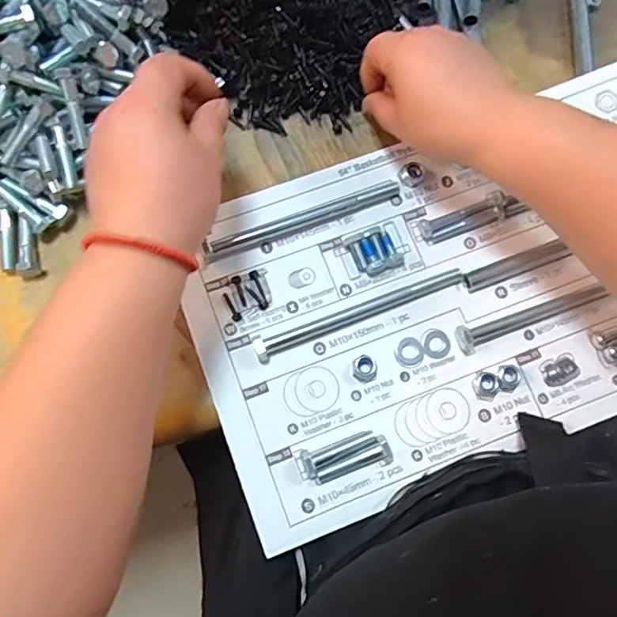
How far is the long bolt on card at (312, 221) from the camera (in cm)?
37.5
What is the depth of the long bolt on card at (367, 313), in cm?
36.4
